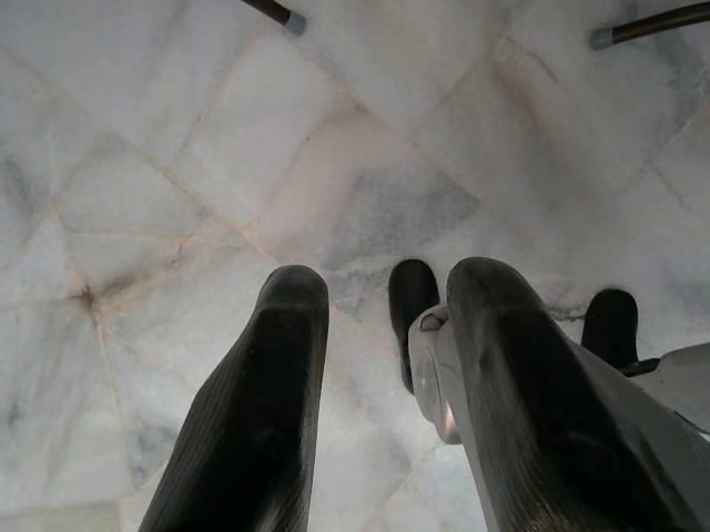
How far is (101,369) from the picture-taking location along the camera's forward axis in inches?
26.65

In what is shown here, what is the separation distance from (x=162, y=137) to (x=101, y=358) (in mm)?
343

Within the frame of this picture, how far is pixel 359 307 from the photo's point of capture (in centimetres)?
66.0

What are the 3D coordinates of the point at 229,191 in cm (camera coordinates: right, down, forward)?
(-18.9, -10.6, 65.8)

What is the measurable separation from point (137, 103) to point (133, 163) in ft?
0.30

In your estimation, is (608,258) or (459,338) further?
(608,258)

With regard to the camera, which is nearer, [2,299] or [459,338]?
[459,338]

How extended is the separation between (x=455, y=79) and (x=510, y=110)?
0.303 feet

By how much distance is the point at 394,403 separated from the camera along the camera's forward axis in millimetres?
664

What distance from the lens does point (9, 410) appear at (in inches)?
26.96

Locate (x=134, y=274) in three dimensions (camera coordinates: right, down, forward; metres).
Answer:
(-0.332, 0.015, 0.668)

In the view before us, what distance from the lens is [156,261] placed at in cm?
66.6

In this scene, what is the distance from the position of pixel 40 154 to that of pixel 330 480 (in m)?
0.65

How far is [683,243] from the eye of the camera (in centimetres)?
64.9

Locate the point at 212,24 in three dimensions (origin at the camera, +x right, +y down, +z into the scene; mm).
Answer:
(-216, -354, 664)

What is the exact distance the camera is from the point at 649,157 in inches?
25.69

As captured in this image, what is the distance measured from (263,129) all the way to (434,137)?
0.822 ft

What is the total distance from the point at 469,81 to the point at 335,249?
12.34 inches

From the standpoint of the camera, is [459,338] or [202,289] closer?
[459,338]

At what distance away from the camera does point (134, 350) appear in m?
0.67

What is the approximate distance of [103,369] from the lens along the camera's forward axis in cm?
67.7
